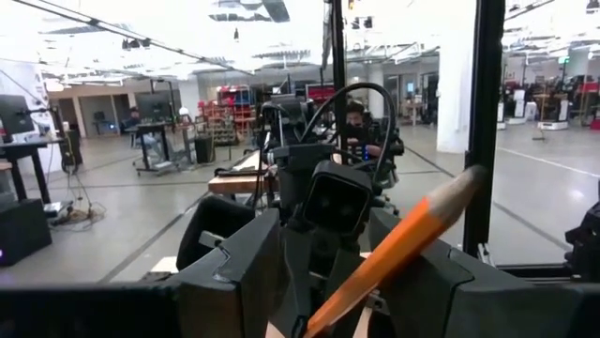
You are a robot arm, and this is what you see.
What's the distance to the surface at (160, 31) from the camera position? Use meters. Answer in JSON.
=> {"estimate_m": 4.76}
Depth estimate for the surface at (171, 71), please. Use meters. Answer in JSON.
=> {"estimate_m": 5.17}
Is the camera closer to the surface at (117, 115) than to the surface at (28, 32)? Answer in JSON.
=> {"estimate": false}
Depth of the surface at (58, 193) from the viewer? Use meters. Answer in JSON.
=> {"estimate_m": 4.19}
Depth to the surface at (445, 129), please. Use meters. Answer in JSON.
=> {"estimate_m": 4.99}
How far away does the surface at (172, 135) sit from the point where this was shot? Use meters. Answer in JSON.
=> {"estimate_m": 5.55}
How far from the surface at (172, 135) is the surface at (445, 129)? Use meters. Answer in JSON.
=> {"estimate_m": 4.79}
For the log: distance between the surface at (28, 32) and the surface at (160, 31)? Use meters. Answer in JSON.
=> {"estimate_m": 1.69}
